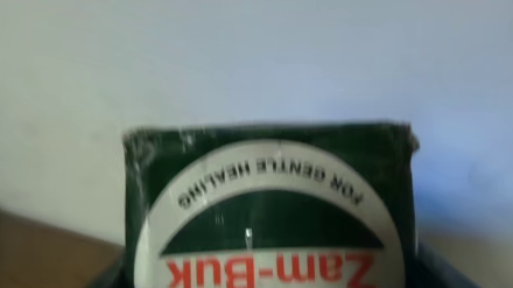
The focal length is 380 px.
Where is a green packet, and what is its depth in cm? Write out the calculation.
Location: (271, 241)
Edges: (126, 235), (415, 235)
Size in the image = 415 - 126 = 289 px
Actual size ≈ 6.1 cm
Distance from the camera = focal length * actual size / size in the image = 380 * 6.1 / 289 = 8.0 cm
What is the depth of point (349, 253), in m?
0.075
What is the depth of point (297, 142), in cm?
7.7
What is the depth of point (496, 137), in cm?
17.1
